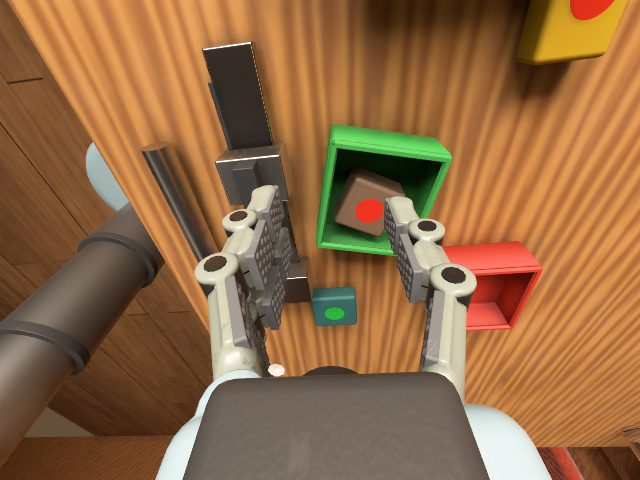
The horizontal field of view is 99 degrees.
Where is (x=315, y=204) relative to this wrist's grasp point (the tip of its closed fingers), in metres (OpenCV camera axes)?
(-0.012, -0.027, 0.127)

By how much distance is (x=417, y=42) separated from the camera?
0.629 ft

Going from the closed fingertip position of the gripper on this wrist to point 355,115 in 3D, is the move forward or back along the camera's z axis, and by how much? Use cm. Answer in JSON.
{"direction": "forward", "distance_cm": 7.6}

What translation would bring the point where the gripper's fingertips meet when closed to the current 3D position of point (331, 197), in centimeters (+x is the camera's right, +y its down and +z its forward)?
(0.3, -3.2, 11.7)

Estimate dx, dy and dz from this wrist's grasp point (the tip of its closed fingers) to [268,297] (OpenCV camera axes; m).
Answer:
(-0.029, 0.032, -0.030)

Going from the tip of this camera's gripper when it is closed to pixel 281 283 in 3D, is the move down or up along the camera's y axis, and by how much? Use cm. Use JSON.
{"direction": "down", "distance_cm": 2.9}

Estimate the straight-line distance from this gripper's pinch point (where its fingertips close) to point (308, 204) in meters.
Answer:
0.131

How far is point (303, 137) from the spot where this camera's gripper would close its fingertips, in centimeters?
12.0

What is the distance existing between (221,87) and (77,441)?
14.276ft

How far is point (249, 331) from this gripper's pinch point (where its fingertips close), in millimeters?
83

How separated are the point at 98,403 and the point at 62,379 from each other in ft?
9.248

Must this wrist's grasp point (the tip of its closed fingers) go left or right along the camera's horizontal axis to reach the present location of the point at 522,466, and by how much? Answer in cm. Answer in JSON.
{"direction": "right", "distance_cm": 2.3}

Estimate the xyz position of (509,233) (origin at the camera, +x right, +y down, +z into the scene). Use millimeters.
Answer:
(198, -7, 288)

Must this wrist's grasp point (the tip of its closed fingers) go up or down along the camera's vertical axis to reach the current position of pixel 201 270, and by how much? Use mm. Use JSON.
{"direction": "down", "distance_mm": 18}

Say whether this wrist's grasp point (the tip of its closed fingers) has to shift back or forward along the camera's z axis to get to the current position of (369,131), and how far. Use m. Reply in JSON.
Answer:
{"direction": "forward", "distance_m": 0.074}

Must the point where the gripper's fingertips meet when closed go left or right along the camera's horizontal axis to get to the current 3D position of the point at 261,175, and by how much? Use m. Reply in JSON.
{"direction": "left", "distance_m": 0.054}

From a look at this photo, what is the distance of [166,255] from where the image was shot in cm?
31.8

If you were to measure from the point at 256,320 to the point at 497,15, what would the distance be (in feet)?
0.790

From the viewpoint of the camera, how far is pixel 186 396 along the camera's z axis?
232.0 centimetres

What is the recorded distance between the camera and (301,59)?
200 millimetres
